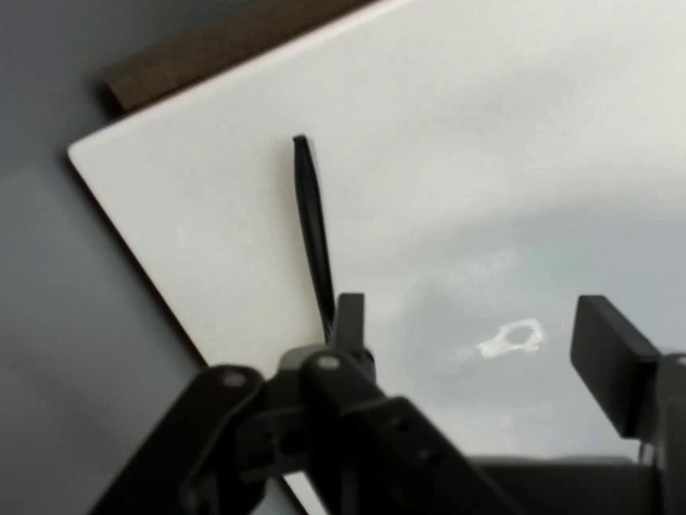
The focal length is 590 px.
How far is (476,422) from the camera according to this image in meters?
0.27

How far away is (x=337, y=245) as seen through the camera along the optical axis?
232 mm

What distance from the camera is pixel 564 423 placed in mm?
261

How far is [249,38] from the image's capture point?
234 millimetres

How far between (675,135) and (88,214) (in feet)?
0.73

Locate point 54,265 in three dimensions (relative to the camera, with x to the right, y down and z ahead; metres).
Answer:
(-0.121, 0.004, 0.251)

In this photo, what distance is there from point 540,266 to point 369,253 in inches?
2.62

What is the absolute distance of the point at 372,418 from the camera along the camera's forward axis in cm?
9.6

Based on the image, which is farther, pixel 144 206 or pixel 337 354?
pixel 144 206

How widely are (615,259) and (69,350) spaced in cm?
23.8

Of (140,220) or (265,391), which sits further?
(140,220)

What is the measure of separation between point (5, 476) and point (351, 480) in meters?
0.28

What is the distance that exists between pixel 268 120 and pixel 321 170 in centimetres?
2.6

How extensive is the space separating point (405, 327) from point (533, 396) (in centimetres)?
6.6

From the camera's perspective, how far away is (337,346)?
13.3cm

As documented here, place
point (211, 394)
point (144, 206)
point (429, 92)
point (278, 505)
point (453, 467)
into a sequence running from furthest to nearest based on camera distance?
point (278, 505) > point (144, 206) > point (429, 92) > point (211, 394) > point (453, 467)

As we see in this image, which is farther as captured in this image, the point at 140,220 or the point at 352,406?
the point at 140,220

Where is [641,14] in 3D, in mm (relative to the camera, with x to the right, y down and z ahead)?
(93, -75, 181)

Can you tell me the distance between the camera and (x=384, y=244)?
22.9cm

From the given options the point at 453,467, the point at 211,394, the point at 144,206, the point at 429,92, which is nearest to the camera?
the point at 453,467

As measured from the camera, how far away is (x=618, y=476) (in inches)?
3.61

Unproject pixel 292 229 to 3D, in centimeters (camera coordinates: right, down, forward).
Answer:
(-2.0, -1.1, 23.1)

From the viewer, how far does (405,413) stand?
0.10 m
